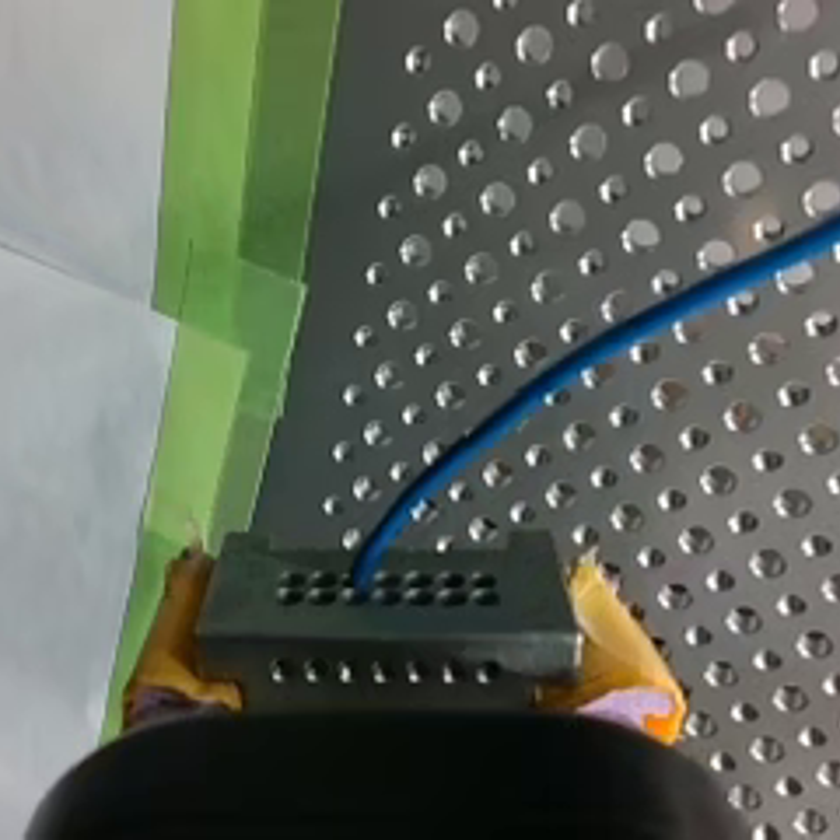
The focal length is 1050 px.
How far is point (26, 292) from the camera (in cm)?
36.2
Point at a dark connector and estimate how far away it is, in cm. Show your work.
Position in the image: (390, 607)
Edges: (197, 621), (575, 621)
Span in the image = 575 - 197 = 378 px
Real span: about 4.2 cm
Depth = focal length * real span / span in the image = 1050 * 4.2 / 378 = 11.7 cm
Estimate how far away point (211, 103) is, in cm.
31.0
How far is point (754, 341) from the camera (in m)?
0.28
